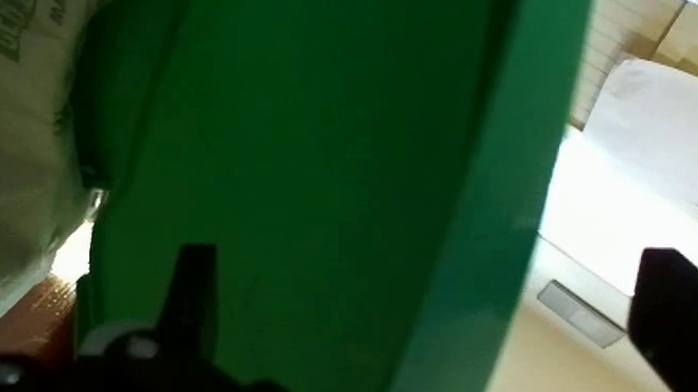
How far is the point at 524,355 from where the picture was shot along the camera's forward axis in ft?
14.413

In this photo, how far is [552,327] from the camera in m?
4.433

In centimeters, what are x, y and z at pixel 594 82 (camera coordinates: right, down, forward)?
(81.0, -38.0, 264.5)

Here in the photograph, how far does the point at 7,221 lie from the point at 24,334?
26.4 centimetres

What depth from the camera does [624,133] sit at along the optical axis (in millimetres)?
2767

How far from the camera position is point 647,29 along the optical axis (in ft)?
7.646

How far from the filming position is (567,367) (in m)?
4.350

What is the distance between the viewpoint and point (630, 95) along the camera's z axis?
8.467ft

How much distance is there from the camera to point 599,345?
4319mm

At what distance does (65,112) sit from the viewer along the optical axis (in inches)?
10.54

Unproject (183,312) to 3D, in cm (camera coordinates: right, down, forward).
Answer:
(-2.8, 2.0, 12.6)

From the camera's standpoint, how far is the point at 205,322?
0.432ft

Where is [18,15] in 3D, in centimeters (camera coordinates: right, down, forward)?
(-11.3, -6.2, 25.4)

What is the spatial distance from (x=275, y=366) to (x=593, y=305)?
4055 mm
